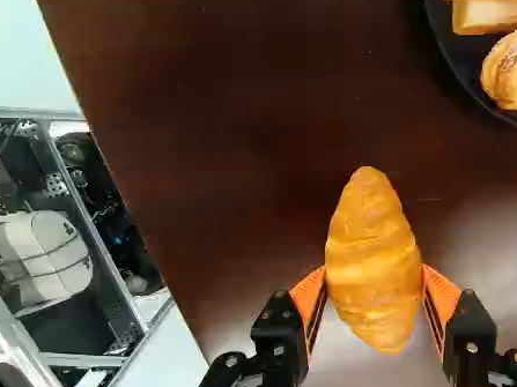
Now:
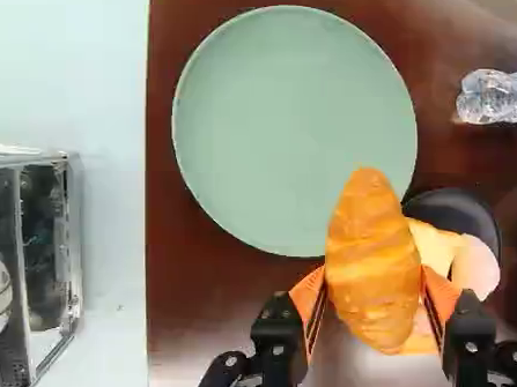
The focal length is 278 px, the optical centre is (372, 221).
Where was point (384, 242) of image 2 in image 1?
moved
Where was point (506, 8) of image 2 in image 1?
out of view
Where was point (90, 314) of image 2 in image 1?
hidden
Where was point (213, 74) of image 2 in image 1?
out of view
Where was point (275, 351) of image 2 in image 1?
on the gripper
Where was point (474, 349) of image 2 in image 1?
on the gripper
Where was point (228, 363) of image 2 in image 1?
on the gripper
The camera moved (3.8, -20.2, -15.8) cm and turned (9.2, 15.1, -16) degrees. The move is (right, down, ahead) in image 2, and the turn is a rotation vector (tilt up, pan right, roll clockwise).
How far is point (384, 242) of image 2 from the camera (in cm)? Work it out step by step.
In image 1: it moved, so can't triangulate
Depth ≈ 16.6 cm
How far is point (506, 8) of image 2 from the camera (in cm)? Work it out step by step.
In image 1: out of view, so can't triangulate
Depth ≈ 64.7 cm
